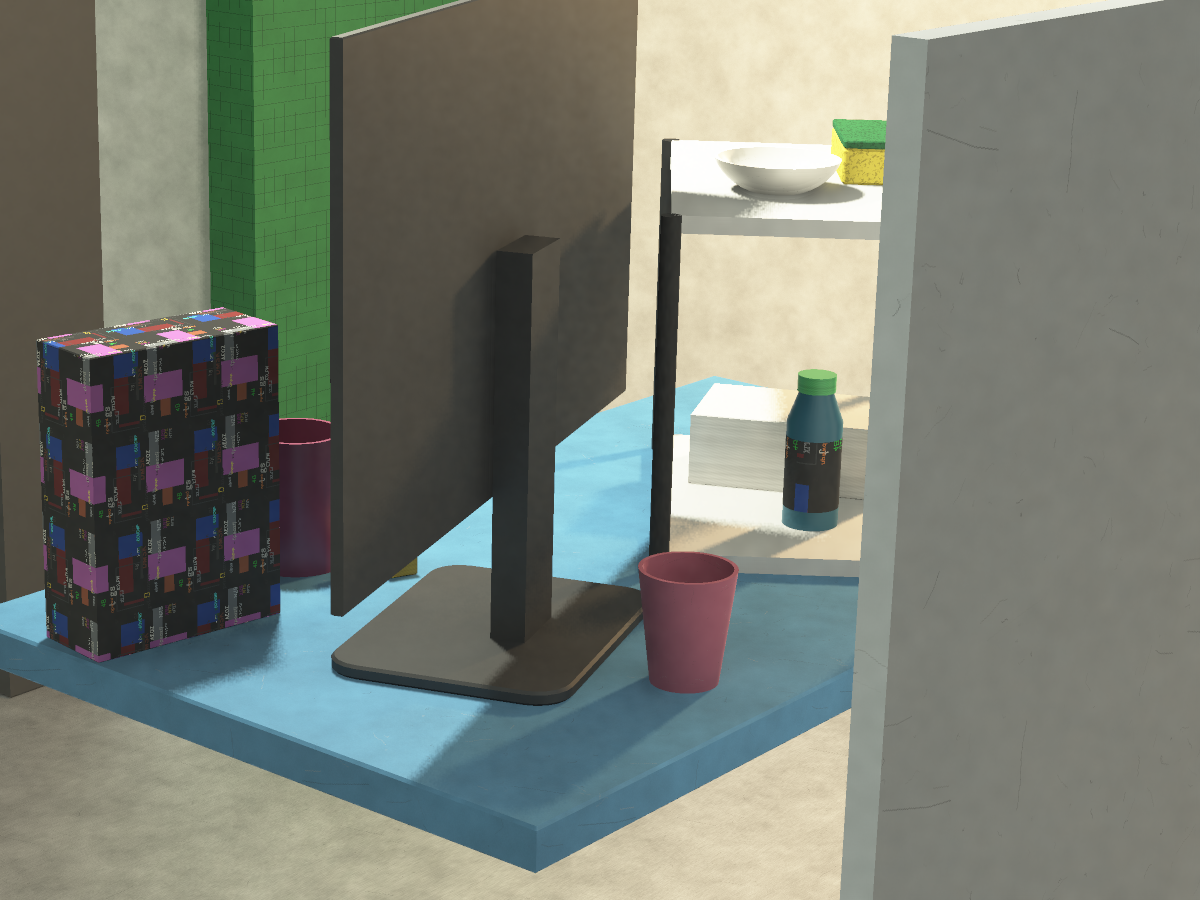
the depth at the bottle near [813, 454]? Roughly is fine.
roughly 2.0 m
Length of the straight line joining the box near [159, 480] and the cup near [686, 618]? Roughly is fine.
roughly 0.4 m
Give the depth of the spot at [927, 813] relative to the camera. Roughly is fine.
roughly 1.4 m
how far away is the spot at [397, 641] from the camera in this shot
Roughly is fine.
roughly 1.7 m
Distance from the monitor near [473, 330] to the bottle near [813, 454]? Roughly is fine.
roughly 0.4 m
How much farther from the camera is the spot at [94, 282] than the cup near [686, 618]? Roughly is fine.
roughly 1.8 m
